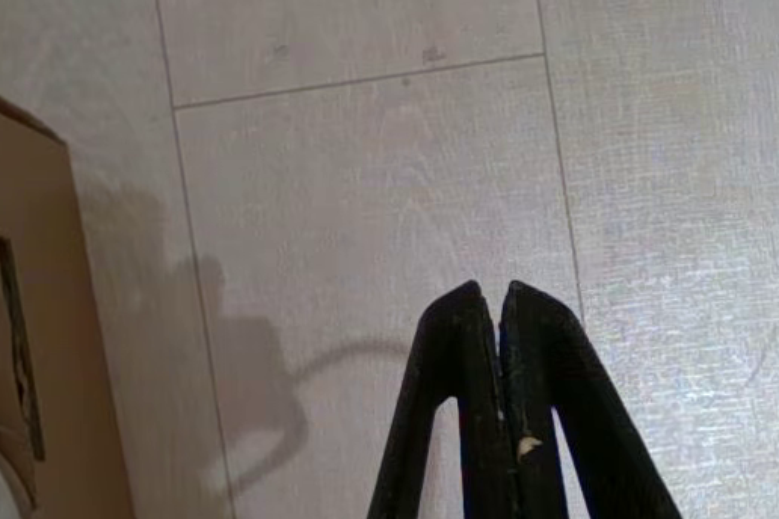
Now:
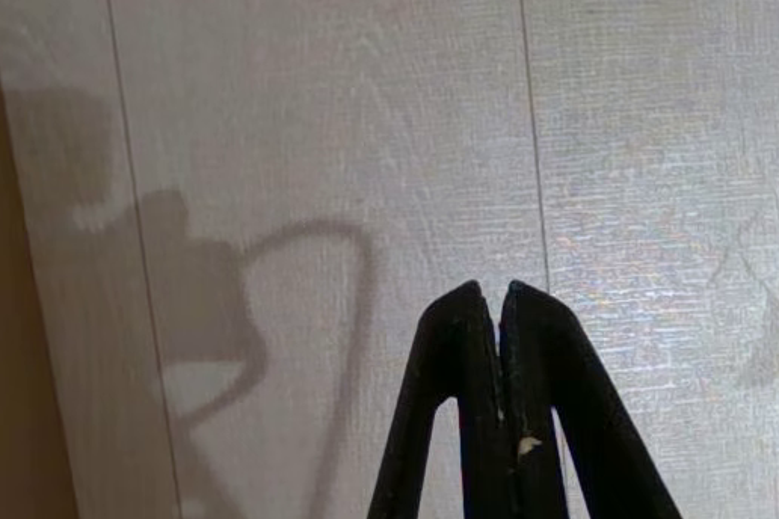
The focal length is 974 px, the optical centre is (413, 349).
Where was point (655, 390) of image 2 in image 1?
[701, 487]
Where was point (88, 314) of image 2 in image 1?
[161, 430]
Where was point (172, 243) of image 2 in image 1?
[238, 362]
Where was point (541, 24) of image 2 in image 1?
[575, 147]
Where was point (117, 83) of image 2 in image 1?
[185, 217]
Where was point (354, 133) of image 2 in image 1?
[403, 254]
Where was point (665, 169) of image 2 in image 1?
[699, 276]
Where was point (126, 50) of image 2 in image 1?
[193, 187]
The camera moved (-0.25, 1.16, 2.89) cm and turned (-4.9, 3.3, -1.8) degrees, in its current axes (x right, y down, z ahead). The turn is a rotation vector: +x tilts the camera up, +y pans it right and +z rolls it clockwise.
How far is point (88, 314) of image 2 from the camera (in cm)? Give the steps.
Match in image 1: (161, 430)
Lens distortion: small
Without the rotation = (161, 430) rotated by (4.9, -3.3, 1.8) degrees = (100, 338)
Shift in y = 338 - 314 = 24 px
Pixels from centre = 338 - 349 = -11 px
Depth = (focal length * move down - pixels from centre * move ahead) / shift = (974 * 1.16 - (-11) * 2.89) / 24 = (1129.84 - (-31.79)) / 24 = 1161.63 / 24 = 48.4 cm
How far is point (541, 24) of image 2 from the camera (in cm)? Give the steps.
Match in image 1: (575, 147)
Lens distortion: small
Without the rotation = (575, 147) rotated by (4.9, -3.3, 1.8) degrees = (528, 65)
Shift in y = 65 - 24 = 41 px
Pixels from centre = 65 - 349 = -284 px
Depth = (focal length * move down - pixels from centre * move ahead) / shift = (974 * 1.16 - (-284) * 2.89) / 41 = (1129.84 - (-820.76)) / 41 = 1950.6 / 41 = 47.6 cm
